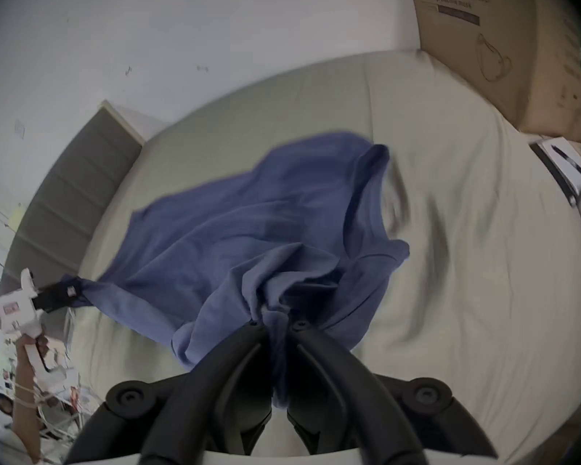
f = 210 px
**Find the depth of point [271, 57].**
639 millimeters

**which one closer to camera, point [198, 54] or point [366, 134]?**
point [366, 134]

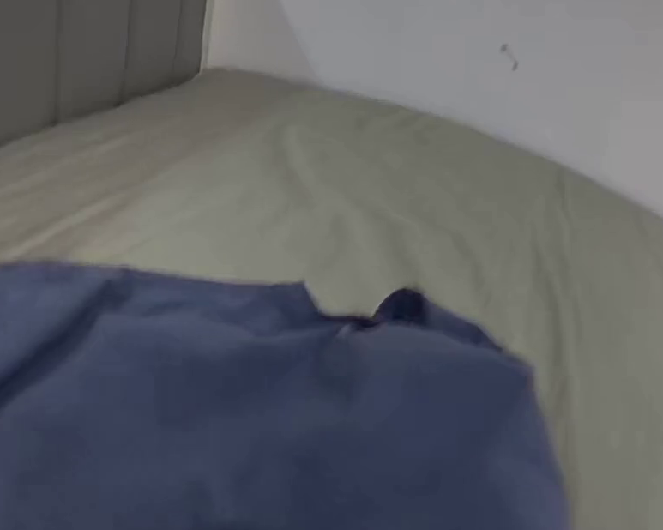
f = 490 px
**Find the depth of point [588, 389].**
298 millimeters

**which one closer to camera, point [625, 336] or point [22, 87]?**
point [625, 336]

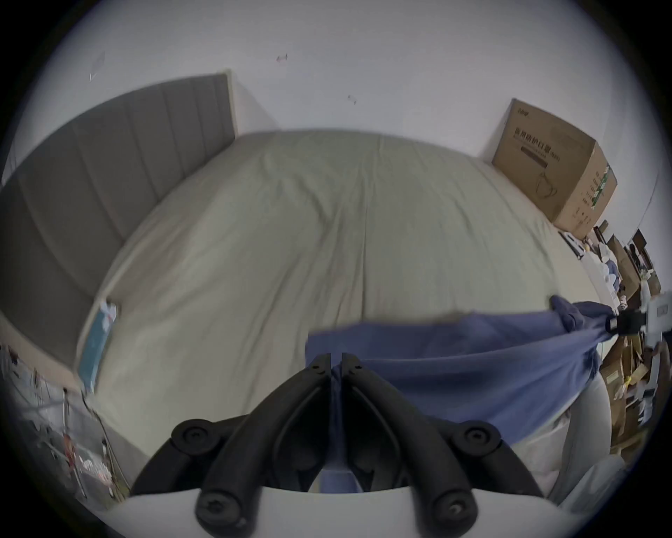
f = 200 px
**Find the depth of point [397, 143].**
729 millimeters

**which one closer to camera, point [321, 361] or point [456, 344]?**
point [321, 361]

